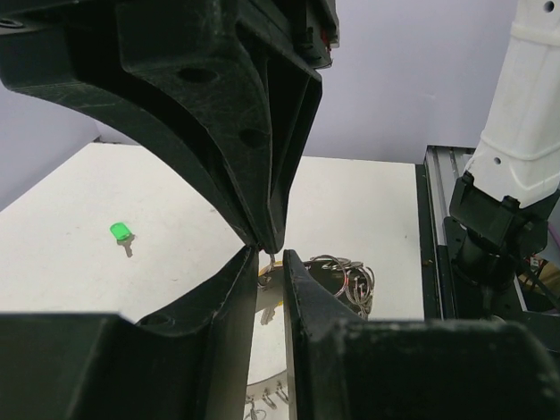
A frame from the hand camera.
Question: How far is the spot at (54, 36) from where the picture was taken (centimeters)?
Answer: 6.9 cm

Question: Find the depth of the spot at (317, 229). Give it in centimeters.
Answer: 51.9 cm

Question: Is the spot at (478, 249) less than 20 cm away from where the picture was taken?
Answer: no

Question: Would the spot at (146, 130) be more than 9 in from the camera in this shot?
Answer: no

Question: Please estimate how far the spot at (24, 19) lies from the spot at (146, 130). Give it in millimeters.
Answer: 36 mm

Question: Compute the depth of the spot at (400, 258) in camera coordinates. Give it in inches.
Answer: 18.2 in

